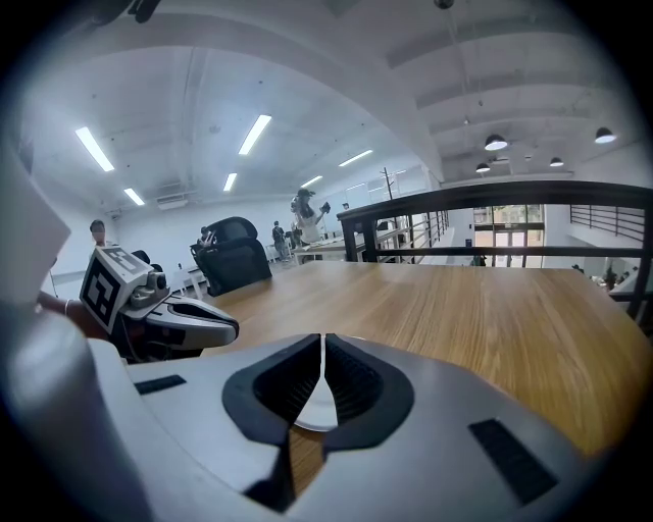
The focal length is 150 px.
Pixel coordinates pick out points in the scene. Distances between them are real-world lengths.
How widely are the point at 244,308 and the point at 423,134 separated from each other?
515.0 cm

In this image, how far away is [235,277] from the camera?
0.77 meters

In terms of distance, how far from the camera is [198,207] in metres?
4.56

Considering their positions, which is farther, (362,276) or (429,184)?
(429,184)

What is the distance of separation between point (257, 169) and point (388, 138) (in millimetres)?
4706

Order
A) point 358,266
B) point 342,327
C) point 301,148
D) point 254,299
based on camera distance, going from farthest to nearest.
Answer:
1. point 301,148
2. point 358,266
3. point 254,299
4. point 342,327

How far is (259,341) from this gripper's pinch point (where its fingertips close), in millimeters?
253

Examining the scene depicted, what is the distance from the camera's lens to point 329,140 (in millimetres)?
4345

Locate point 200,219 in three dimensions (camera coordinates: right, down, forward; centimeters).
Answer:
(-438.4, -148.7, 466.4)

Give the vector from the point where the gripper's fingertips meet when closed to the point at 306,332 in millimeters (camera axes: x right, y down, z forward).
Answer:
(-24, 95, 192)

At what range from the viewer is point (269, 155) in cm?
433.5

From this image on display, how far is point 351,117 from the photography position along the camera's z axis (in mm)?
3313

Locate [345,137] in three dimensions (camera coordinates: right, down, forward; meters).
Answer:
(0.793, -4.132, 4.321)

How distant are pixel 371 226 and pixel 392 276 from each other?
36.9 cm

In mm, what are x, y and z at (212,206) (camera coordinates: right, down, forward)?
(-4060, -2028, 4899)

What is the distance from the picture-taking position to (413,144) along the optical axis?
238.1cm

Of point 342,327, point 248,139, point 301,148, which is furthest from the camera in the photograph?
point 301,148

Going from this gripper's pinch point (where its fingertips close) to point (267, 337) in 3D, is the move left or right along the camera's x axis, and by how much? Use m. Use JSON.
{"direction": "left", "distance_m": 0.108}

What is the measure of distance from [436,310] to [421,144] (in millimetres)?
4344

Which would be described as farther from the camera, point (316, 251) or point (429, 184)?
point (429, 184)

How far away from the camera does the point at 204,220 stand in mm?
4760

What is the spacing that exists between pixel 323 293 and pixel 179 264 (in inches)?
229.89

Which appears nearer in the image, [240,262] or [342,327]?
[342,327]

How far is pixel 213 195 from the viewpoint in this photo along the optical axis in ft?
15.78

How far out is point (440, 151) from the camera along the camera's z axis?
179.71 inches

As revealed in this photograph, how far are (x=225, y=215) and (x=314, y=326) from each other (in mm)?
6385

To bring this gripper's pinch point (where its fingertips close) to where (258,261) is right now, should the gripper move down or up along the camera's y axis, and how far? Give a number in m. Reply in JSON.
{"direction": "up", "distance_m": 0.049}
